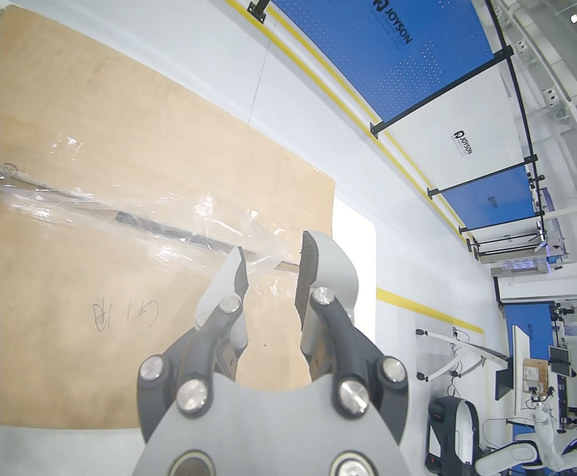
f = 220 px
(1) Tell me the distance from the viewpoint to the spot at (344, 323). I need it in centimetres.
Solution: around 8 centimetres
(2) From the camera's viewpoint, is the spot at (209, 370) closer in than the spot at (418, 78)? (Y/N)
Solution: Y
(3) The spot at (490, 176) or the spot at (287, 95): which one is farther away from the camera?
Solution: the spot at (490, 176)
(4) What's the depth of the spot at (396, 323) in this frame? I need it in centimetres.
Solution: around 165 centimetres
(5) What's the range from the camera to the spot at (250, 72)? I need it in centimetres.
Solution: around 130 centimetres
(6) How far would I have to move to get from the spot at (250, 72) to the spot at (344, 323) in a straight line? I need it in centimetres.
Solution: around 164 centimetres
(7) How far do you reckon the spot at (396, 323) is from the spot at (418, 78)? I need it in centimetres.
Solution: around 200 centimetres
